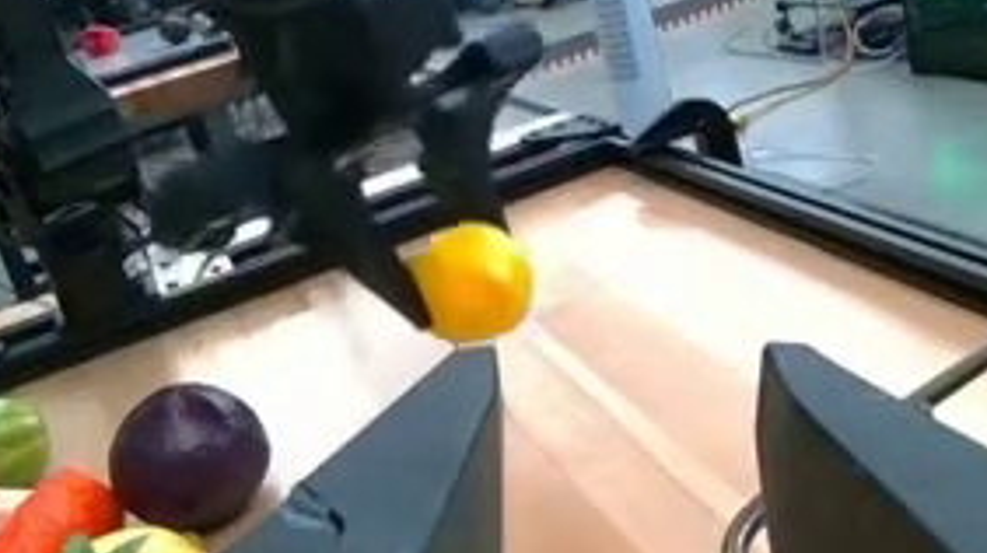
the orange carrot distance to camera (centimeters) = 47.8
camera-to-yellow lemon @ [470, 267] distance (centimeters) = 46.2
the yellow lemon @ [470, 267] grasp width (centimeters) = 4.6
